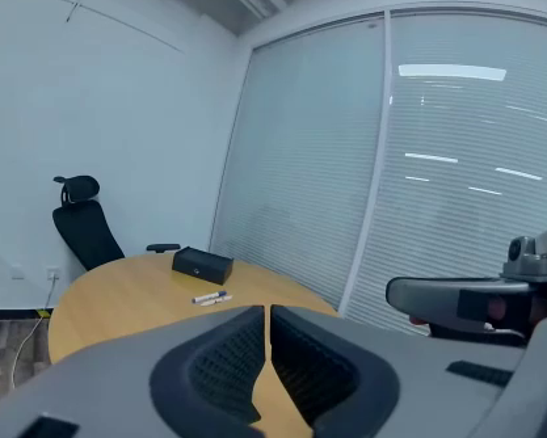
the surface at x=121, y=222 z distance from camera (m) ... 1.285
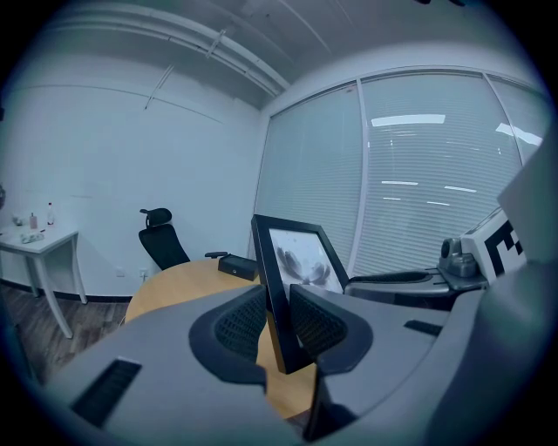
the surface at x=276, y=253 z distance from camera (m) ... 0.134
